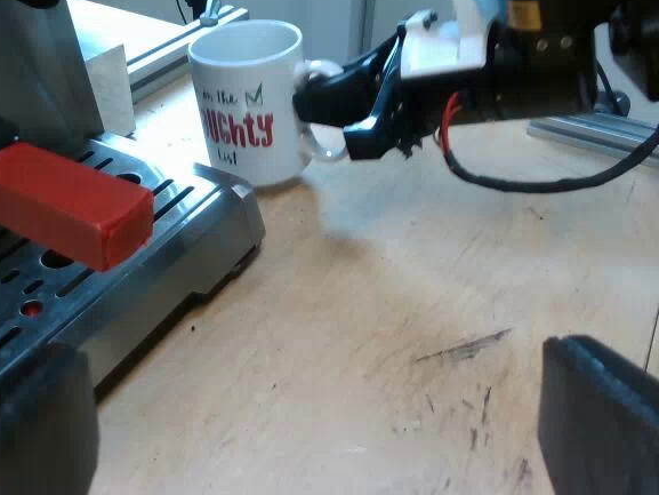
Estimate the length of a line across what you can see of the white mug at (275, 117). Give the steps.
Actual size ≈ 12.4 cm
Opposite edges: (256, 20), (288, 178)
Size in pixels = √((288 - 256)² + (178 - 20)²) = 161 px
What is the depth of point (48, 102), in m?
0.431
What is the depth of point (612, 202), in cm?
53.1
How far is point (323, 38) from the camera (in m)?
1.548
